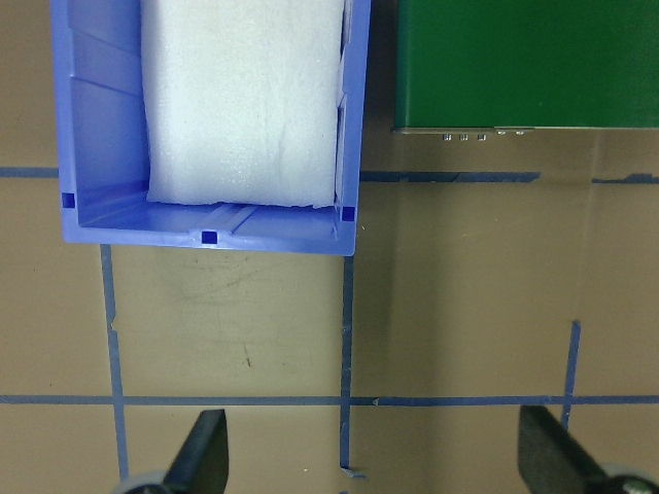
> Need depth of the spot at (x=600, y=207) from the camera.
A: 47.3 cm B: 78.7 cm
A
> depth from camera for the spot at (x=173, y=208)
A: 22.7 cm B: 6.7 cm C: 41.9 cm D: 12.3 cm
C
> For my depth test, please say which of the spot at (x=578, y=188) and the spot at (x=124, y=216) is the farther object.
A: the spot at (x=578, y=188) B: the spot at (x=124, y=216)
A
